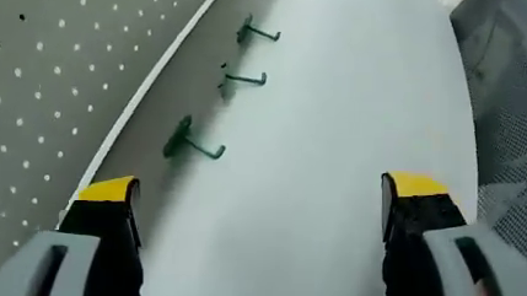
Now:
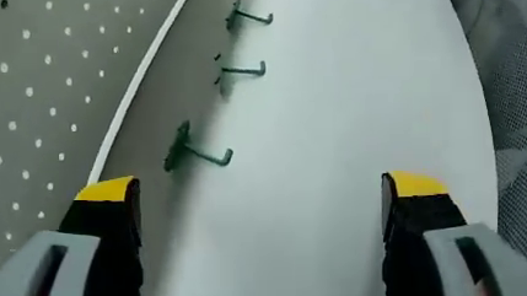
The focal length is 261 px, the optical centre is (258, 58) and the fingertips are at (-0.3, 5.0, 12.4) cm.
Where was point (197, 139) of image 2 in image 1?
[196, 133]
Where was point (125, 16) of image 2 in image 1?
[134, 35]
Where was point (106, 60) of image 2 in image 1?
[111, 75]
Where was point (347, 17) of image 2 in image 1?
[350, 39]
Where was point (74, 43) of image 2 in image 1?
[82, 57]
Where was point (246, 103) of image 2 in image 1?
[247, 107]
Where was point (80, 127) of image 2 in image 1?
[81, 131]
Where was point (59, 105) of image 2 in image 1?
[64, 109]
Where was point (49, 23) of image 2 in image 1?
[61, 38]
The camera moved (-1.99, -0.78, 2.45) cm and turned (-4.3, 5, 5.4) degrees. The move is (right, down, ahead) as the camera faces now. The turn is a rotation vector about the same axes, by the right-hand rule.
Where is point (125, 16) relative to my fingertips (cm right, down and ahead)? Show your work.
Same point in image 1: (134, 35)
Lens distortion: too large to triangulate
Estimated depth ≈ 21.3 cm
Right of the camera ≈ -12.1 cm
Down from the camera ≈ -3.8 cm
Offset = (right, down, depth) − fingertips = (-12.1, -3.8, 21.3) − (-0.3, 5.0, 12.4) = (-11.8, -8.8, 8.9) cm
Is that point where the fingertips would close? no
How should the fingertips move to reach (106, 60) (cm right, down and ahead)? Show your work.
Same point in image 1: (111, 75)
Lens distortion: too large to triangulate
Estimated depth ≈ 19.4 cm
Right of the camera ≈ -12.9 cm
Down from the camera ≈ 0.2 cm
Offset = (right, down, depth) − fingertips = (-12.9, 0.2, 19.4) − (-0.3, 5.0, 12.4) = (-12.6, -4.8, 7.0) cm
Is that point where the fingertips would close? no
